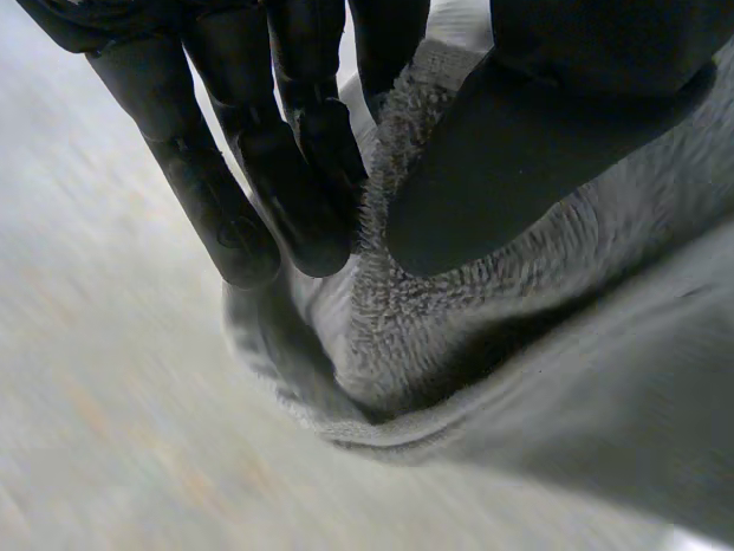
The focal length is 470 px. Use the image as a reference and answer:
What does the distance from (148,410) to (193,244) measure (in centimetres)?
22.0

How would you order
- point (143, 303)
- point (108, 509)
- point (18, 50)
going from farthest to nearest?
point (18, 50)
point (143, 303)
point (108, 509)

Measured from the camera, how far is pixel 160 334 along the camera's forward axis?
1.923 ft

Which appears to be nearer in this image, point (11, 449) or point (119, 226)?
point (11, 449)

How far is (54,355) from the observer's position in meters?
0.572

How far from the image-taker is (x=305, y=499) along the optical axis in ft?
1.734

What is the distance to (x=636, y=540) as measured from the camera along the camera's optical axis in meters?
0.531

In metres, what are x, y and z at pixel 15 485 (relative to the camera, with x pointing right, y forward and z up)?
(-0.396, 0.521, -0.237)

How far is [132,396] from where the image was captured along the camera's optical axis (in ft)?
1.832

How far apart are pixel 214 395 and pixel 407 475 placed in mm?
251

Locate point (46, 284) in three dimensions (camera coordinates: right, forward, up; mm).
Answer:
(-416, 602, -12)

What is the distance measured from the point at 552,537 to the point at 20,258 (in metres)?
0.753

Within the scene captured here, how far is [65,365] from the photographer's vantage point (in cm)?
56.8

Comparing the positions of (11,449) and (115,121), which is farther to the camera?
(115,121)

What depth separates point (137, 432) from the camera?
1.786 feet

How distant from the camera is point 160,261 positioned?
0.620m

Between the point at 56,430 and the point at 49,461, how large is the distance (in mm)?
34

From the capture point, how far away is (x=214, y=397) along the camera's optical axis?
56.3 centimetres

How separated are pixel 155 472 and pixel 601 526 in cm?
52.4

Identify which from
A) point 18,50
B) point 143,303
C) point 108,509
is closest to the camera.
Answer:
point 108,509

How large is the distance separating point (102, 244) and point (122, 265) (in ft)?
0.143

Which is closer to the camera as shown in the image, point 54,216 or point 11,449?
point 11,449

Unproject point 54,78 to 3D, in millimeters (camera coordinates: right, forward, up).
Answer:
(-479, 715, 303)
